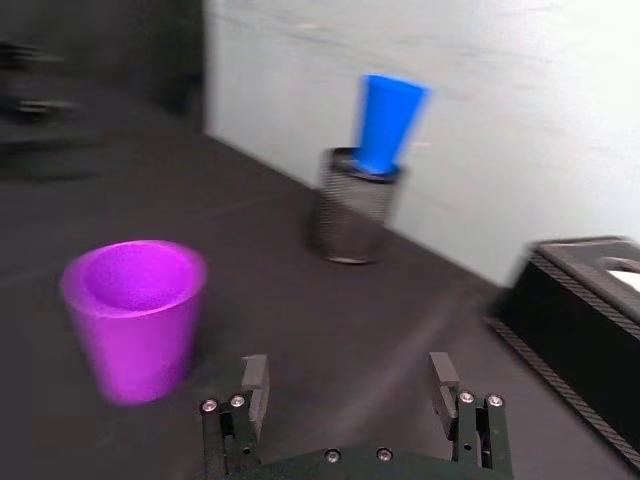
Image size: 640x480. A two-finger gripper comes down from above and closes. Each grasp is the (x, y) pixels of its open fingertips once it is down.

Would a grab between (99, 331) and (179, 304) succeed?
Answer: No

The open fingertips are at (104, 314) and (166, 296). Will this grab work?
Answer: No

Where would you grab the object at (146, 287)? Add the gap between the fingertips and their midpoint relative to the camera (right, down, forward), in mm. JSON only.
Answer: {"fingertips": [[52, 325], [215, 307]], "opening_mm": 82, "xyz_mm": [-98, 41, 215]}

